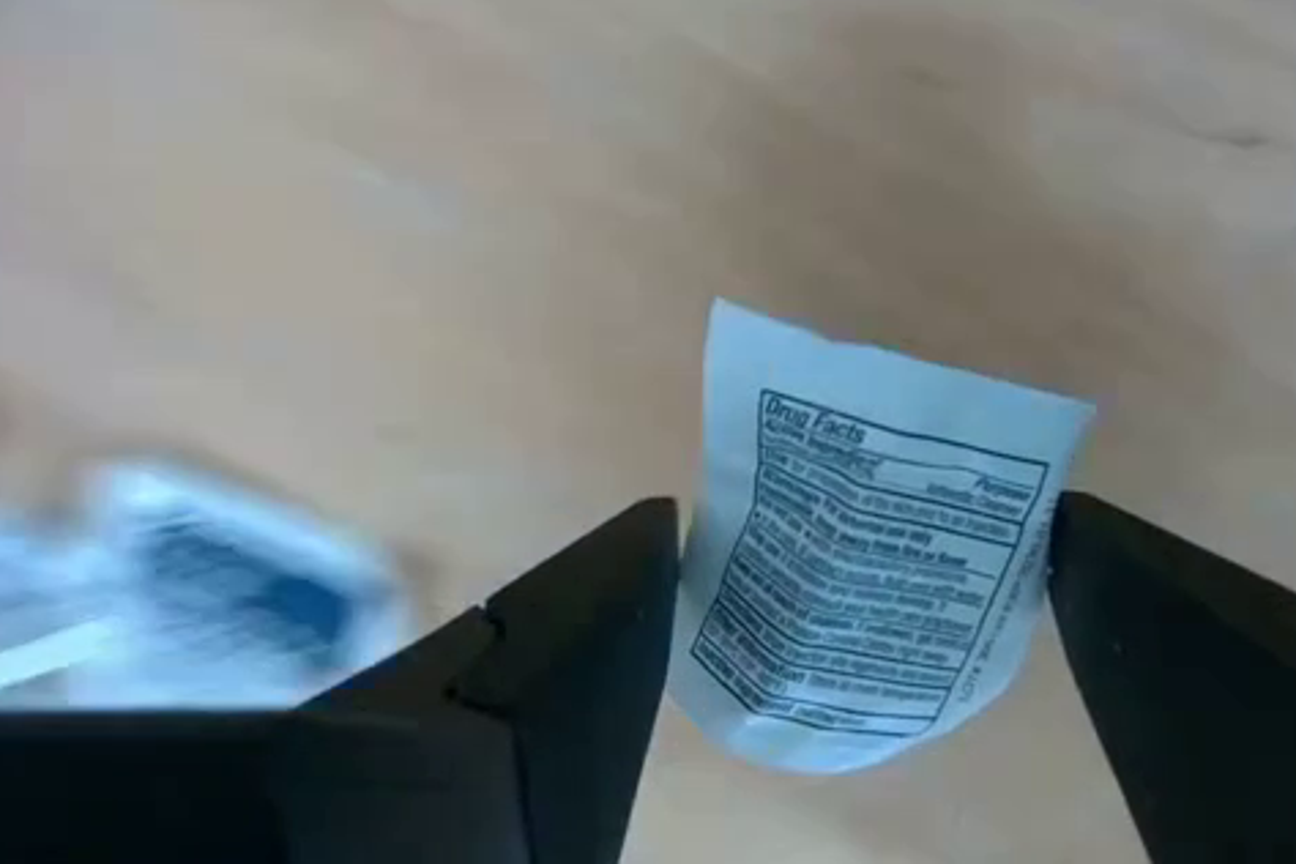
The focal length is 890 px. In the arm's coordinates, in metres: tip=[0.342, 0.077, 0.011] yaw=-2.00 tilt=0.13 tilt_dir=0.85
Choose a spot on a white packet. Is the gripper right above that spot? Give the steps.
White packet: pixel (862, 608)
Where the gripper would land: (858, 524)
Offset right in the image ≈ 0.002 m
Offset up in the image ≈ -0.008 m
Image right, in the arm's axes = (cos(yaw), sin(yaw)) = (cos(-2.00), sin(-2.00)) = (-0.416, -0.909)
Image up, in the arm's axes = (-sin(yaw), cos(yaw)) = (0.909, -0.416)
Move = offset right × image right + offset up × image up = 0.002 × (-0.416, -0.909) + (-0.008) × (0.909, -0.416) = (-0.008, 0.002) m
New position = tip + move = (0.342, 0.077) + (-0.008, 0.002) = (0.334, 0.079) m
Distance to move = √((-0.008)² + 0.002²) = 0.008 m
Lined up (within 0.02 m)? 0.008 < 0.02, so yes
